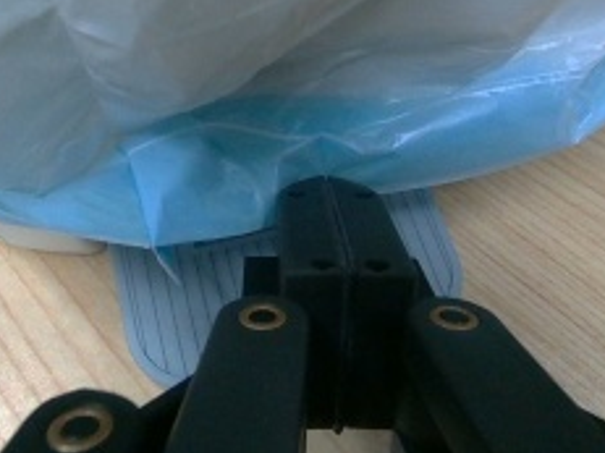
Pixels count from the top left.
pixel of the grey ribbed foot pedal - (x=163, y=310)
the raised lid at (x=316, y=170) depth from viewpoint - Raised lid not found.
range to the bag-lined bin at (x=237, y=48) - 58 mm.
